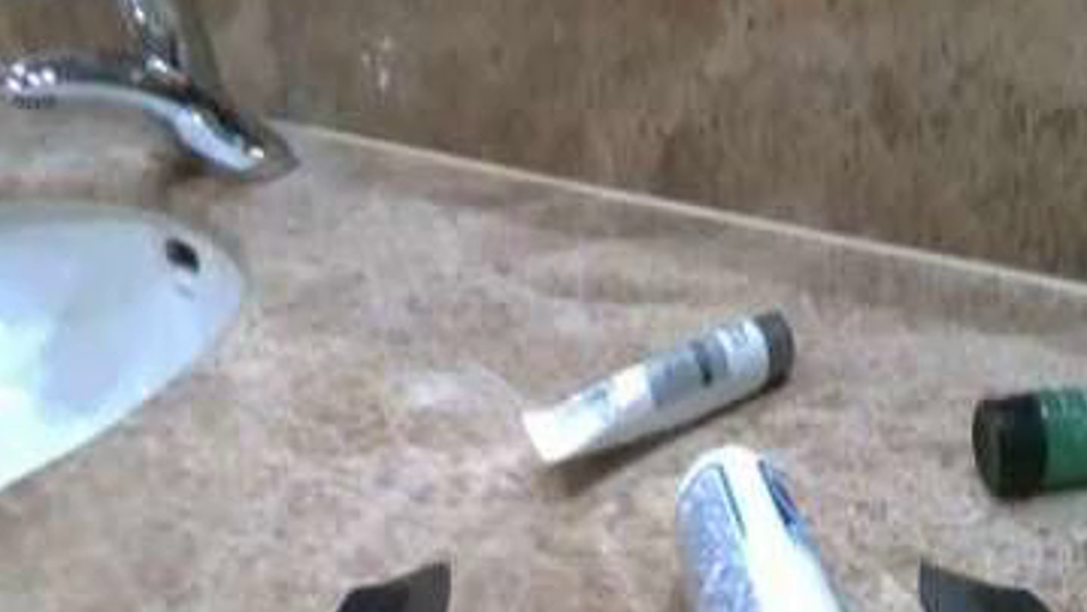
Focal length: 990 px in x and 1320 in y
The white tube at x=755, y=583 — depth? 26.4 centimetres.
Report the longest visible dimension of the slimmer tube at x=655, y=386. 11.2 centimetres.
